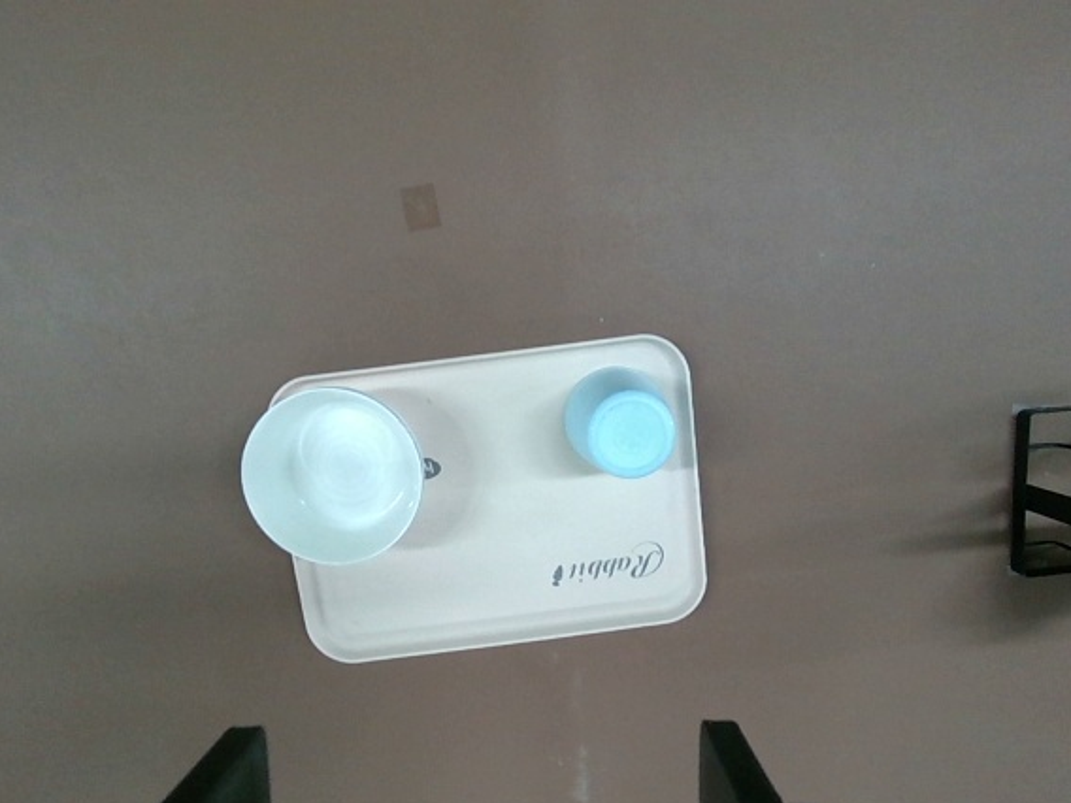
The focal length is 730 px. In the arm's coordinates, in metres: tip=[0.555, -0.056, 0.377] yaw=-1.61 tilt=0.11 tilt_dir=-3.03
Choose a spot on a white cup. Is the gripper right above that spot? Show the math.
White cup: at (332, 462)
Spot straight below the gripper: (511, 442)
Gap right in the picture ≈ -0.126 m
Gap up in the picture ≈ -0.007 m
Picture right, in the arm's axes = (cos(yaw), sin(yaw)) = (cos(-1.61), sin(-1.61)) = (-0.039, -0.999)
Picture up, in the arm's axes = (-sin(yaw), cos(yaw)) = (0.999, -0.039)
Move = gap right × picture right + gap up × picture up = -0.126 × (-0.039, -0.999) + (-0.007) × (0.999, -0.039) = (-0.002, 0.126) m
Goal = tip + move = (0.555, -0.056) + (-0.002, 0.126) = (0.553, 0.070) m
Distance to move = √((-0.002)² + 0.126²) = 0.126 m
Lined up (within 0.02 m)? 0.126 ≥ 0.02, so no
